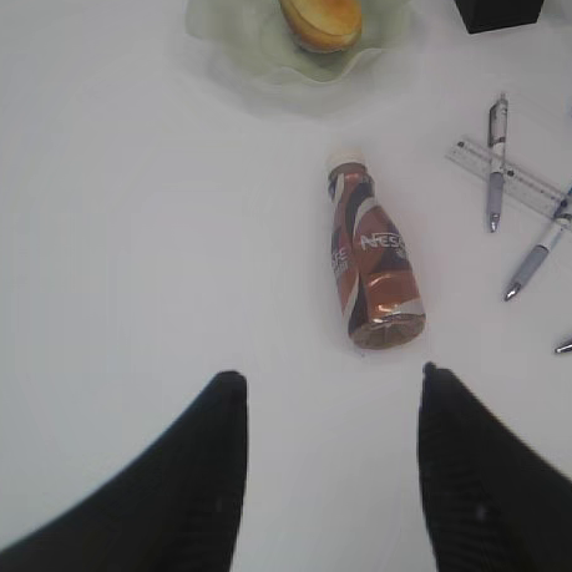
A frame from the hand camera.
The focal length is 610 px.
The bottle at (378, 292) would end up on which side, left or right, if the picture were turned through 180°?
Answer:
left
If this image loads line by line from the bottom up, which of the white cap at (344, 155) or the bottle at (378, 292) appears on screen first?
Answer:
the bottle
